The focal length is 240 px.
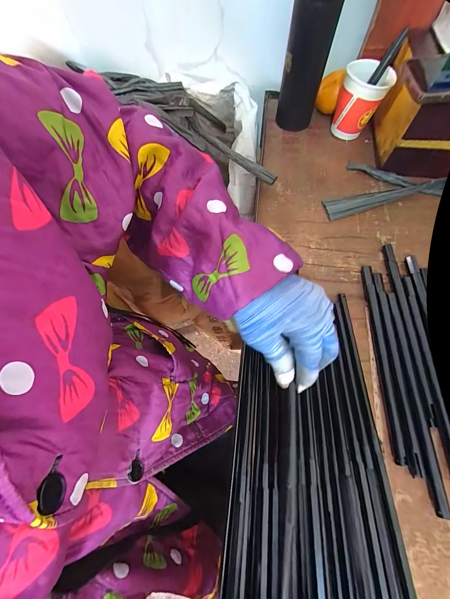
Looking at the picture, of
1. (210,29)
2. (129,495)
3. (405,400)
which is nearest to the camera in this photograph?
(129,495)

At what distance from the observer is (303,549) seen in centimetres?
21.1

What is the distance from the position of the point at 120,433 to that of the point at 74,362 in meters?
0.137

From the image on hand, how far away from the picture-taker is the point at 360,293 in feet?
1.070

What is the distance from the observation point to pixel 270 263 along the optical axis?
19.0cm

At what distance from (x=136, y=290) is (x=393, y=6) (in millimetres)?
674

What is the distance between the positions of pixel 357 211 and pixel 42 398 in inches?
17.06

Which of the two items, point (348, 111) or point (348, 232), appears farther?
point (348, 111)

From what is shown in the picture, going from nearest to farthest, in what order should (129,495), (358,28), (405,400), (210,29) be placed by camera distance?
1. (129,495)
2. (405,400)
3. (358,28)
4. (210,29)

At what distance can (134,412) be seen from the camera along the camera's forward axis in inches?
10.88

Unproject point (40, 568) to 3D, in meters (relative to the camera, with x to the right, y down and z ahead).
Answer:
(-0.102, 0.149, 0.134)

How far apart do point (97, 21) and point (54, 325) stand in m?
0.695

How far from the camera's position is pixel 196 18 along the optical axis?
0.478 m

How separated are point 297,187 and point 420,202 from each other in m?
0.193

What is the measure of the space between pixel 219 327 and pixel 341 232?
0.429 m

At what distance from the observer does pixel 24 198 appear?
0.137 metres

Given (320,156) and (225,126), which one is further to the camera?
(225,126)

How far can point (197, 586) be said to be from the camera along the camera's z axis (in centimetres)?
29.1

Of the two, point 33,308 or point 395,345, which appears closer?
point 33,308

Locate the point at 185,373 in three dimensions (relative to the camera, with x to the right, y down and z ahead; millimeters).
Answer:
(-56, 104, 340)

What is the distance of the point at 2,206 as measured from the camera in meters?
0.126

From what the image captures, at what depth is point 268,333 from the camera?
19.3 centimetres

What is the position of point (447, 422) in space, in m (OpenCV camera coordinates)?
(0.241, 0.133, 0.262)
